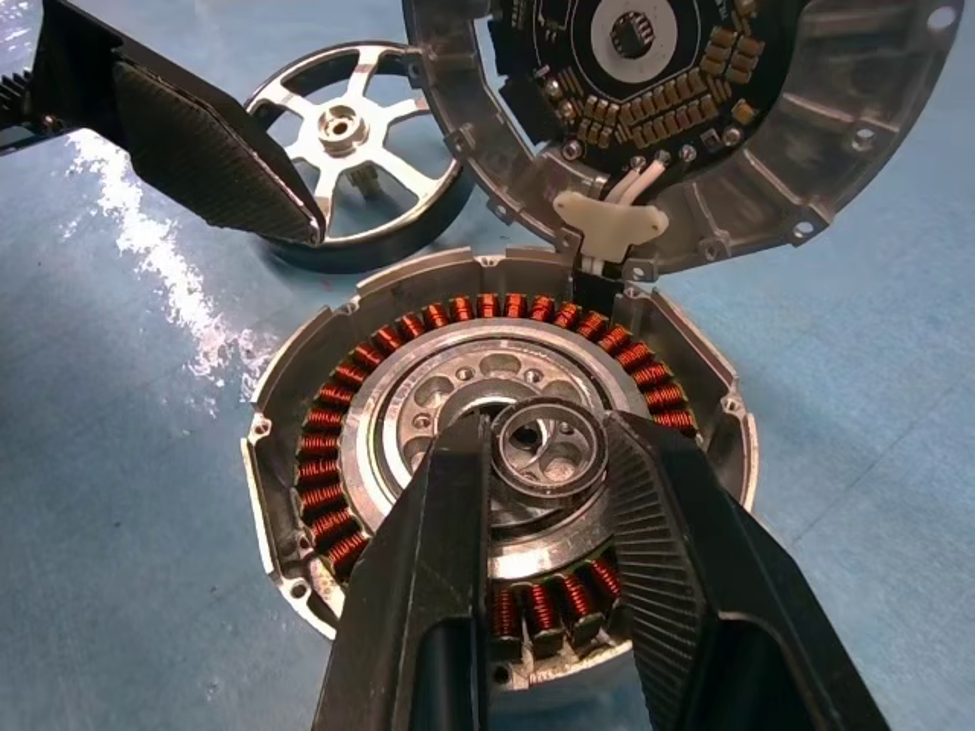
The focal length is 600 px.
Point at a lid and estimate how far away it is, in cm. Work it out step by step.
Location: (750, 114)
Endpoints: (447, 140), (901, 140)
Size in the image = 901 − 447 = 454 px
True size ≈ 8.4 cm
Depth = focal length × true size ÷ size in the image = 600 × 8.4 ÷ 454 = 11.1 cm
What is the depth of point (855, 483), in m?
0.137
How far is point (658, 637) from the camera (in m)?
0.072
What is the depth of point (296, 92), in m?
0.215
